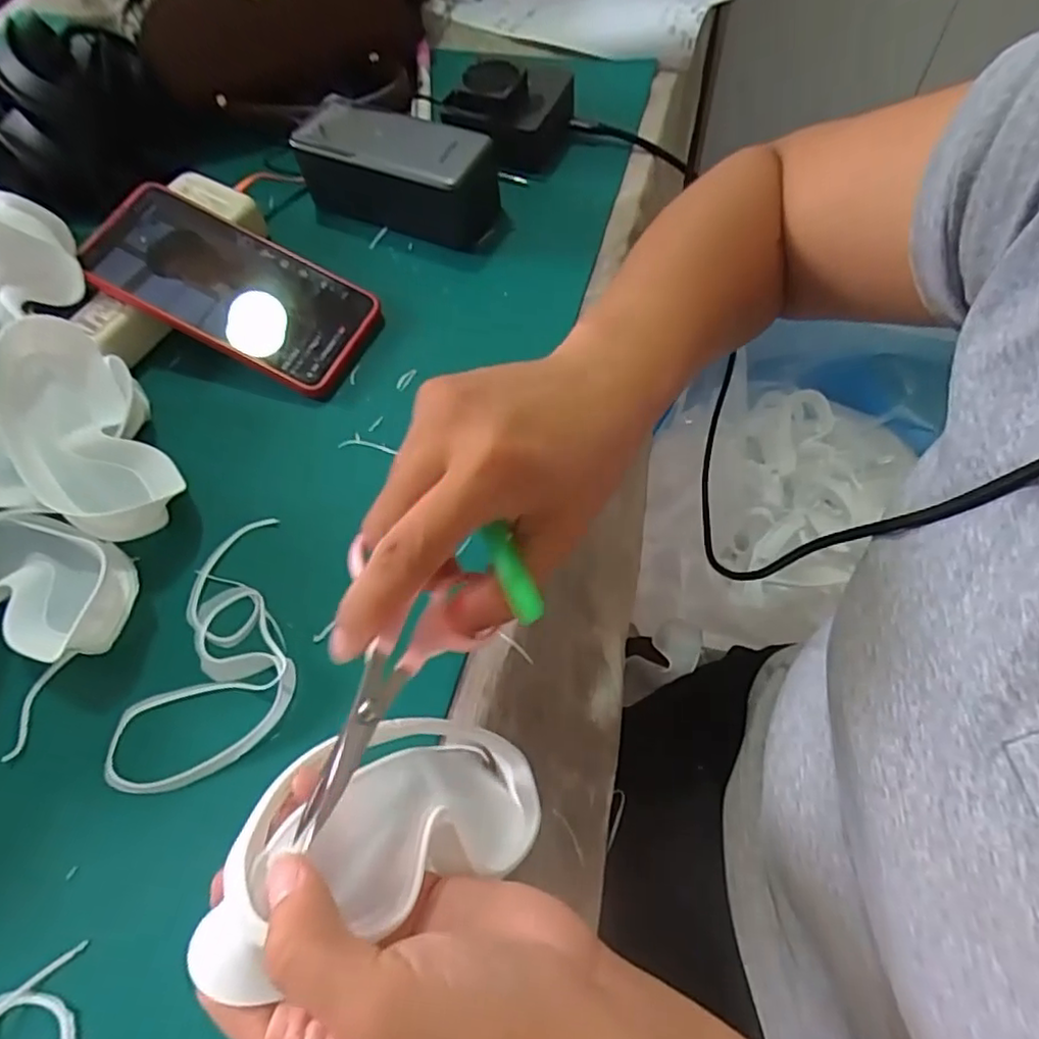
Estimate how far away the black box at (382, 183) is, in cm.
42.5
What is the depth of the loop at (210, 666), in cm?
31.9
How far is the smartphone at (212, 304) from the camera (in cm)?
38.9
